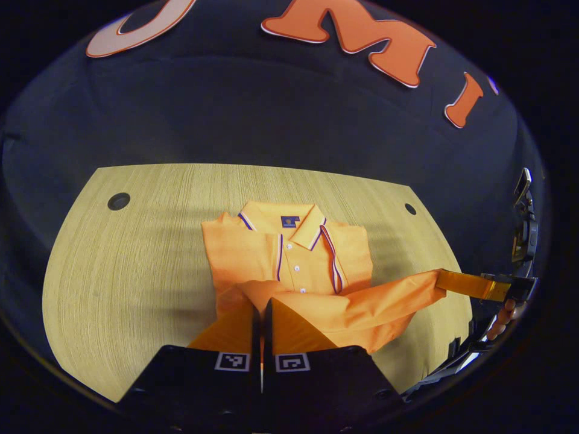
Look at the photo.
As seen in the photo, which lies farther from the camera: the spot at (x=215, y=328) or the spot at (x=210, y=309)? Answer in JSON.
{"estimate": "spot at (x=210, y=309)"}
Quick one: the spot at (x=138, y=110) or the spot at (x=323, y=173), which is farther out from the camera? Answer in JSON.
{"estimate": "spot at (x=323, y=173)"}
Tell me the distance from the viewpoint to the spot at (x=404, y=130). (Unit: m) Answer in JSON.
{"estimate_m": 0.423}
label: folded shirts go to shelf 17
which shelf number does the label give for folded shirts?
the label says shelf 17.
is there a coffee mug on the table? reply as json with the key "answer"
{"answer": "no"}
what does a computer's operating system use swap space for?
extra memory when ram runs low
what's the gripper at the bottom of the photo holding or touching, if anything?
it looks like it's touching the lower part of the orange shirt.
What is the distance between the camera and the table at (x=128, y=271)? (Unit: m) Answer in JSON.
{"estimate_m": 0.222}
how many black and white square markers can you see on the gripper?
there are two square markers.
